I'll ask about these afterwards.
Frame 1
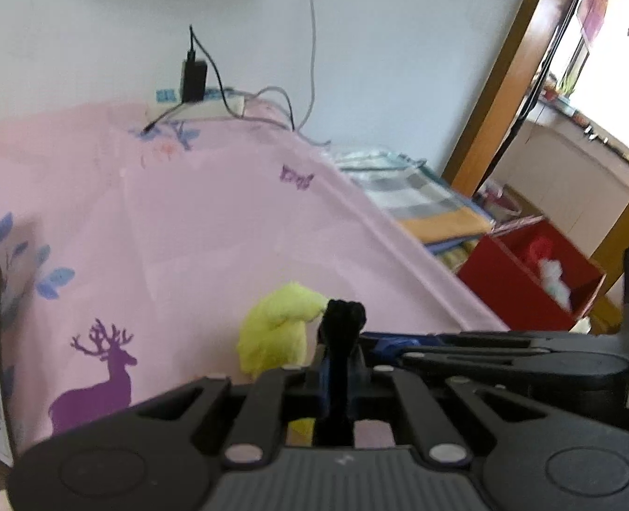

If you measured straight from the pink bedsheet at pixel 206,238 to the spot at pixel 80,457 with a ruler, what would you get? 27.9 cm
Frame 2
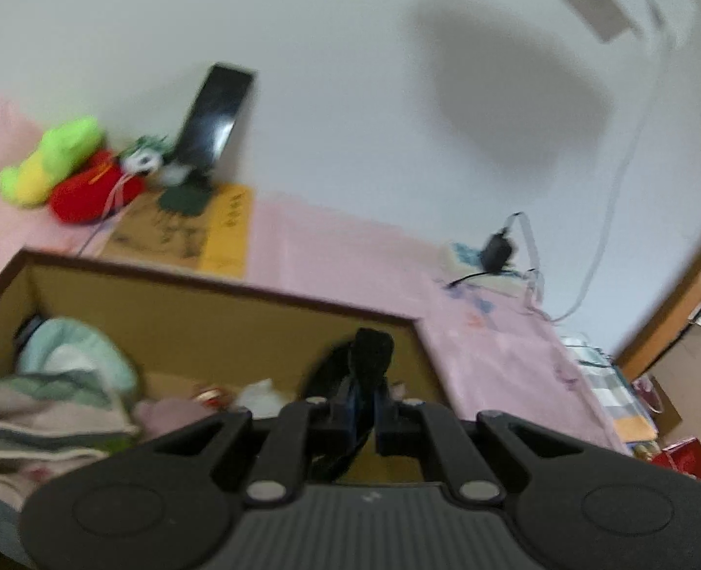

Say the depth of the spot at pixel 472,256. 63.4 cm
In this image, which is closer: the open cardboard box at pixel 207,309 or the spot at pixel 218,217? the open cardboard box at pixel 207,309
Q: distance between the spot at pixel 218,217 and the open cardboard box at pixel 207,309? 26.8 cm
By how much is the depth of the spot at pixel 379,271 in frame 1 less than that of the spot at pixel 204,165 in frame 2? 11.7 cm
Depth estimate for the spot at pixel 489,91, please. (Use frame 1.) 108.3 cm
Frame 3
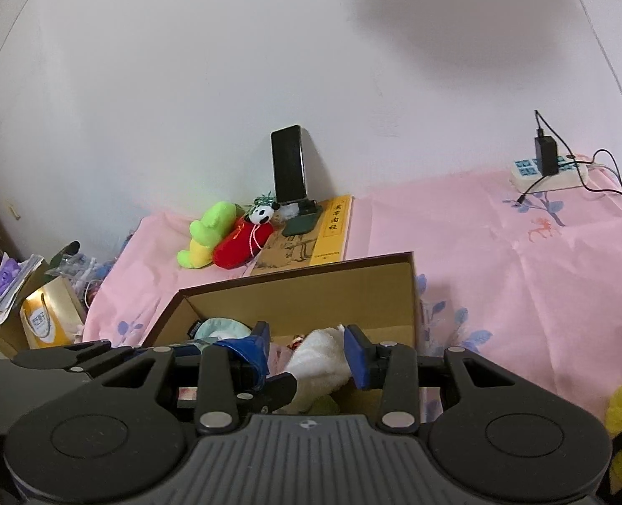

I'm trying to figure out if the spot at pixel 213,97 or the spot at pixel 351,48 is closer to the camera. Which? the spot at pixel 351,48
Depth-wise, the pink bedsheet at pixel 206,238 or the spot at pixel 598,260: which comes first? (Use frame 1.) the pink bedsheet at pixel 206,238
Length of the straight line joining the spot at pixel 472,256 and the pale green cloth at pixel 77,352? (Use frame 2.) 60.8 cm
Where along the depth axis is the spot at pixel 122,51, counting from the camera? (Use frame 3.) 54.5 cm
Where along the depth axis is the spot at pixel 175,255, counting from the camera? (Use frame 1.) 28.8 cm
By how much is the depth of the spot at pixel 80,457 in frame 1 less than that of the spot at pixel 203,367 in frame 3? 3.9 cm
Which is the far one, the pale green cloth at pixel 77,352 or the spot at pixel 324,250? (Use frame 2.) the spot at pixel 324,250
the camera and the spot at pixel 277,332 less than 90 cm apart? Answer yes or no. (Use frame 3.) yes
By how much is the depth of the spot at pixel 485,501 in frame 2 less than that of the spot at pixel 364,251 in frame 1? 30.2 cm
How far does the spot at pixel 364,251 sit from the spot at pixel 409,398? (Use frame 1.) 28.2 cm
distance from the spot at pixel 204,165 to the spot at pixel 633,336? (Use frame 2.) 156.1 cm
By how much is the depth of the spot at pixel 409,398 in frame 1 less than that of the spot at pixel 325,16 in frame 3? 38.7 cm
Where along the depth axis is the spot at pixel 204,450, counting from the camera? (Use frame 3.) 4.8 cm
